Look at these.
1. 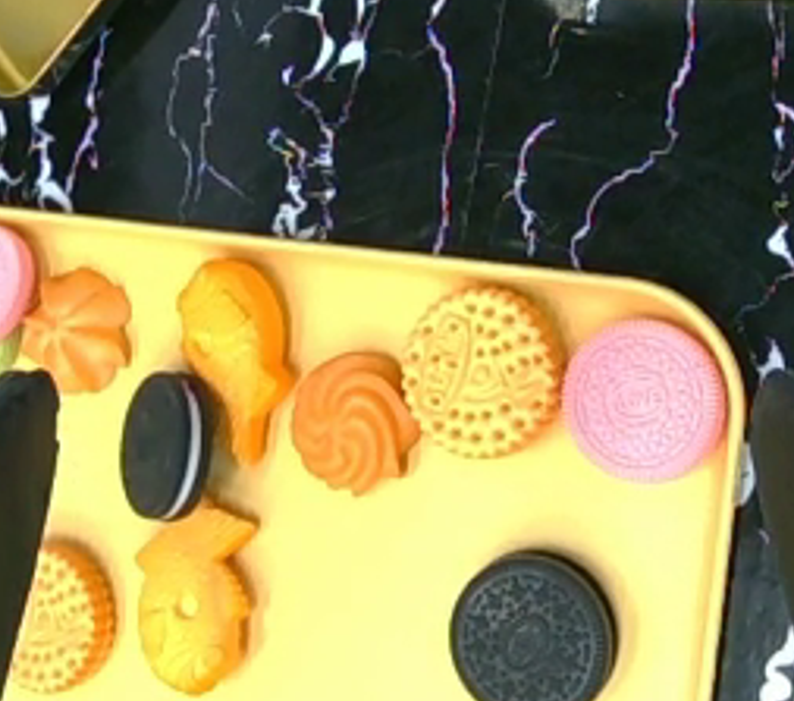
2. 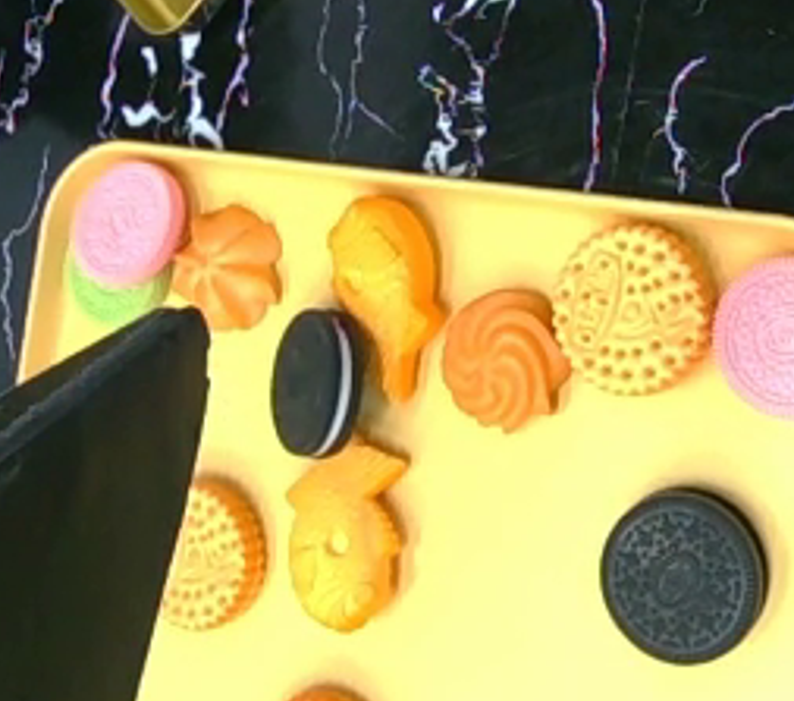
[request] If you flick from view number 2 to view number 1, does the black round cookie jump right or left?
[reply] Left
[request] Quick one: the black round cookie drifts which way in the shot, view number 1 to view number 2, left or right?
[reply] Right
